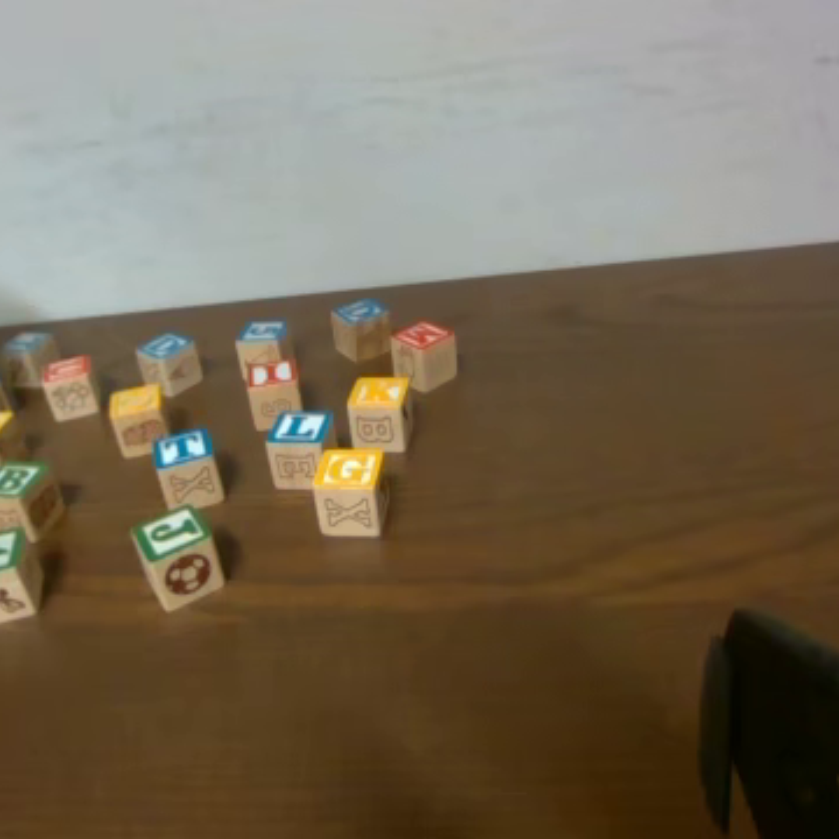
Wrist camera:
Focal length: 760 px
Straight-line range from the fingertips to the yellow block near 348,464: two hundred sixty-three millimetres.
